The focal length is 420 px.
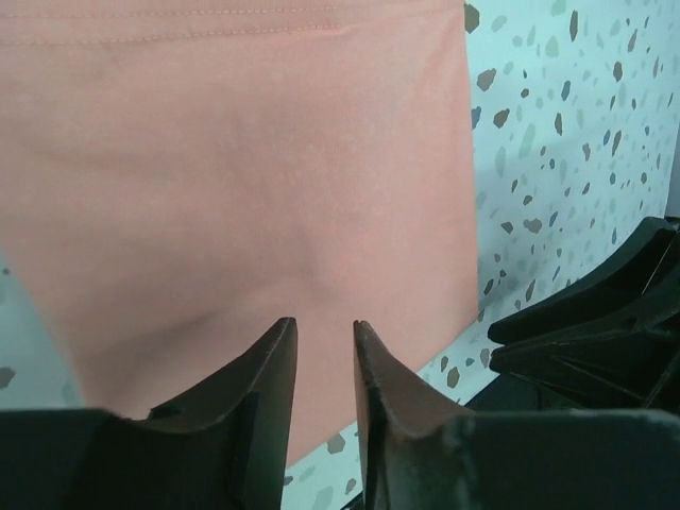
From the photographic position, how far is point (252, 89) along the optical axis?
0.158 meters

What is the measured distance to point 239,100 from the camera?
0.156 meters

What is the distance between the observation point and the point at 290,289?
0.607 ft

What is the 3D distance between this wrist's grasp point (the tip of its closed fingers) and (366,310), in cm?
6.7

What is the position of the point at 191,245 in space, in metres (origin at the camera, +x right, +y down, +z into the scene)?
(-0.060, -0.005, 0.159)

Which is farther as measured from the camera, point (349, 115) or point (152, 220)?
point (349, 115)

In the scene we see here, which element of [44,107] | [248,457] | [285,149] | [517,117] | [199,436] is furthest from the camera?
[517,117]

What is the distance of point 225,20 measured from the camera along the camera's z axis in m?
0.147

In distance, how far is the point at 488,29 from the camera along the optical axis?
251 mm

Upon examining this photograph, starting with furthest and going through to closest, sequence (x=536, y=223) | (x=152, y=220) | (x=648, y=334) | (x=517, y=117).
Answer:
(x=536, y=223) → (x=517, y=117) → (x=648, y=334) → (x=152, y=220)

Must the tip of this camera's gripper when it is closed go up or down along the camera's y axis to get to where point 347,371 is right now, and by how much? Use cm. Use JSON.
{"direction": "down", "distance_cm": 3.3}

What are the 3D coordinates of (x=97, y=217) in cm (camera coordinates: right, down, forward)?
(-8.5, -1.4, 13.9)

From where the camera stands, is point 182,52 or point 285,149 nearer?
point 182,52

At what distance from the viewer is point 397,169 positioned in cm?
20.9

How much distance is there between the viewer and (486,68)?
25.8cm

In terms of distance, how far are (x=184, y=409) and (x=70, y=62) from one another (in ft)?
0.384

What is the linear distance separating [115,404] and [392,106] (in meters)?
0.175

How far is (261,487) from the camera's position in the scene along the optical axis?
0.084m

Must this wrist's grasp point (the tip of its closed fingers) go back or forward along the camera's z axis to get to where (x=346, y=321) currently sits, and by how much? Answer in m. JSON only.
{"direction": "forward", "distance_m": 0.058}

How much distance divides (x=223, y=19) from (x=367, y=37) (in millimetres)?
67

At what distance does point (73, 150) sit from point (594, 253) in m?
0.462

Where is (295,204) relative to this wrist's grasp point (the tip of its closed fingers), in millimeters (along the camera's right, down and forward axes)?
(-14, -48, 30)

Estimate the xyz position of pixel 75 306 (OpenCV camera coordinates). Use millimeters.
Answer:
(-94, 17, 142)

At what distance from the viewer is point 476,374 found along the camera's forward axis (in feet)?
1.095

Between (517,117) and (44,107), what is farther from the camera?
(517,117)

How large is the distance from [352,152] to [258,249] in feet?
0.203

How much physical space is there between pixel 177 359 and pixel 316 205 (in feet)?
0.282
